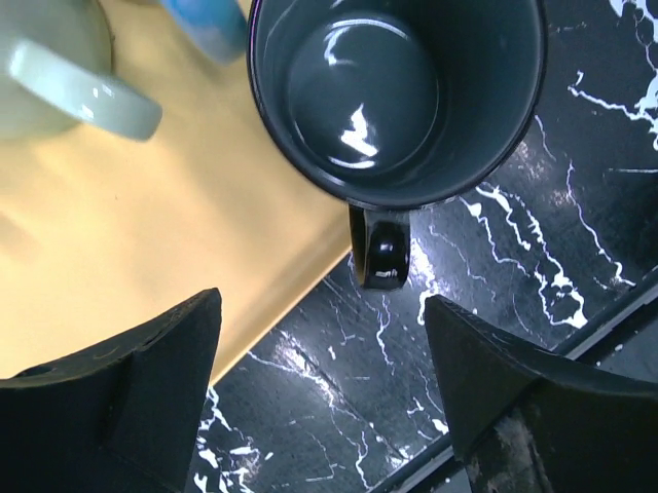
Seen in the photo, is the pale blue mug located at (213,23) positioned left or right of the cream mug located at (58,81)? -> Right.
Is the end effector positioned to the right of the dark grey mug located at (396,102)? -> No.
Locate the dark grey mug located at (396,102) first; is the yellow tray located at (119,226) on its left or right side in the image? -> Left.
